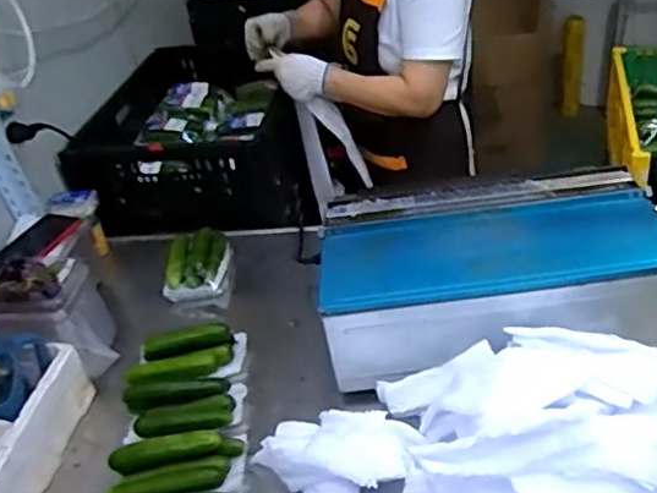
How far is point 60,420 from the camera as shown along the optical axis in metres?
1.02

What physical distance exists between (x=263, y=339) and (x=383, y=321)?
33.4 cm

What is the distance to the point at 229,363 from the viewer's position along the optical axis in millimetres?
1084

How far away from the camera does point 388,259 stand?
1008 mm

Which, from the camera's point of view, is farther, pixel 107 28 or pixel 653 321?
pixel 107 28

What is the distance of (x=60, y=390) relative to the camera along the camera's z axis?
103.2cm

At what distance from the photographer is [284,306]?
4.078 feet

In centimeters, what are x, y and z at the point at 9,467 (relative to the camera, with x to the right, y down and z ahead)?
(-39.4, 28.0, 89.3)

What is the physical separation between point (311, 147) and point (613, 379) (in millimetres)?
991

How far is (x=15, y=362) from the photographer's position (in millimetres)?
1017

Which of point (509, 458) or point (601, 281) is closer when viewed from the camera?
point (509, 458)

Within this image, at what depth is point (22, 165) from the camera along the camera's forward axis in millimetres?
1337

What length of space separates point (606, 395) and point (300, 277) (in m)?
0.65

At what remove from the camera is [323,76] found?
1.50 meters

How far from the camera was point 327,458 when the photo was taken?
31.55 inches

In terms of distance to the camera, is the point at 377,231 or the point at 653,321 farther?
the point at 377,231

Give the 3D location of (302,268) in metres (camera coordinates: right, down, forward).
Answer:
(-0.043, 0.046, 1.324)

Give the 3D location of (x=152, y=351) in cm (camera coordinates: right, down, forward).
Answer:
(-26.3, 16.4, 108.5)

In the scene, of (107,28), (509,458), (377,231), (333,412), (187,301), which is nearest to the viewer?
(509,458)

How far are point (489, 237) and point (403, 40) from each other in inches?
22.51

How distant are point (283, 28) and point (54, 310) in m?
0.88

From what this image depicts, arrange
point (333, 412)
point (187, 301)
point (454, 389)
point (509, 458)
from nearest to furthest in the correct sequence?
point (509, 458) → point (454, 389) → point (333, 412) → point (187, 301)

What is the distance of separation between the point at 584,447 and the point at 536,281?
25.3 centimetres
